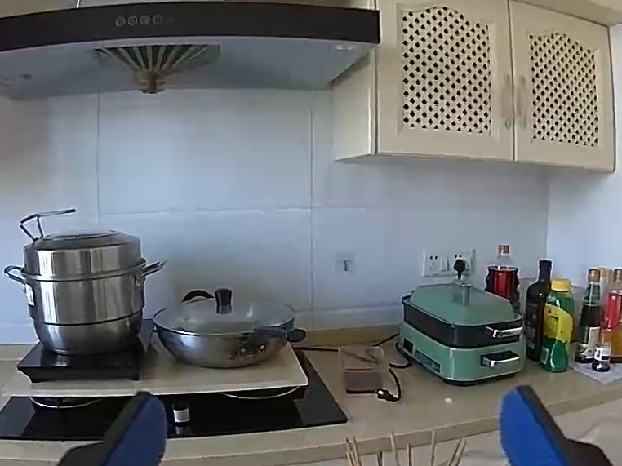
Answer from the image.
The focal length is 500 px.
Prompt: Trimming a strip off just one side edge, which side, right or left, would you crop to cut out the black hob located at (306, 407) but keep the green electric cooker located at (464, 334)?
Response: left

Prompt: A curtain drawn sideways across the camera's view hides the black hob located at (306, 407) sooner than the green electric cooker located at (464, 334). Was it drawn from the left or right?
Response: left

Prompt: Pushing the steel pot located at (215, 330) rightward: does that bring it nearer the image centre?
Response: yes

